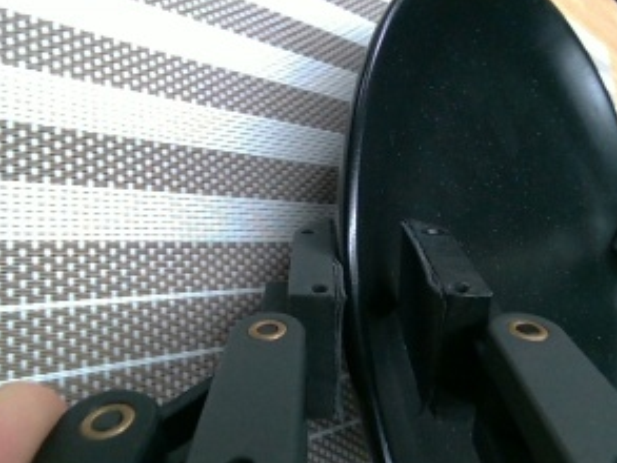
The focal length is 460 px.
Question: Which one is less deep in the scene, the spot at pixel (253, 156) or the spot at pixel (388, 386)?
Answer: Pretty sure it's the spot at pixel (388, 386).

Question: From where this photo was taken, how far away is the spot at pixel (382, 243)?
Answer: It's 4.2 inches away.

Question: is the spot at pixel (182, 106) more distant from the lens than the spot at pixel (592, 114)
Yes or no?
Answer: no

